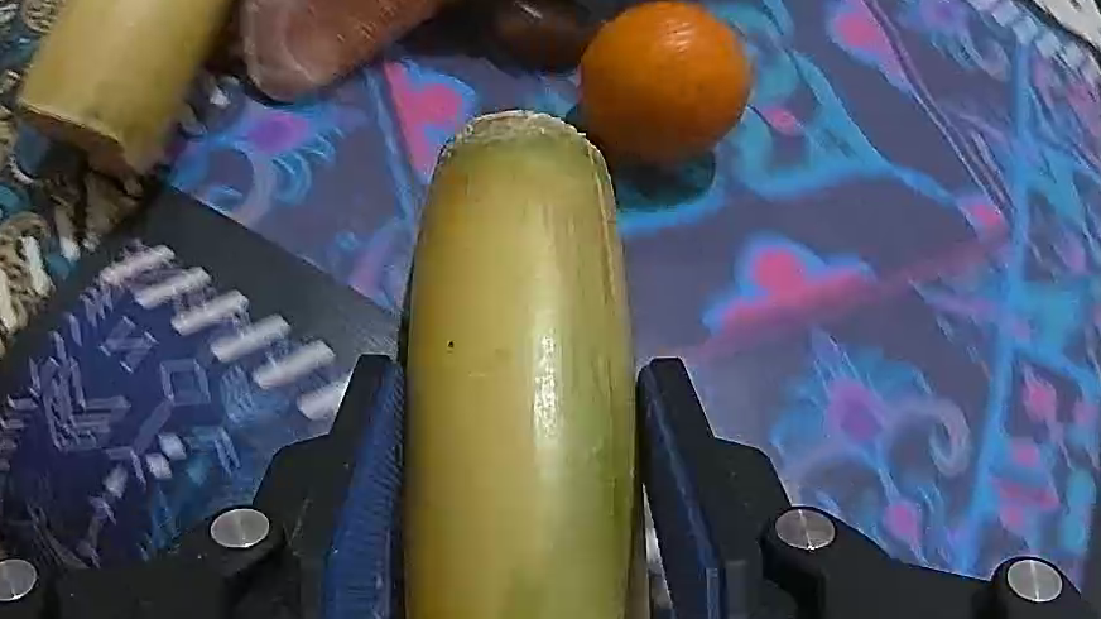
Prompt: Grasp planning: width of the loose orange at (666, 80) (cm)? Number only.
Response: 3.6

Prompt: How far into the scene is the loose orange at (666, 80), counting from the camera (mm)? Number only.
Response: 152

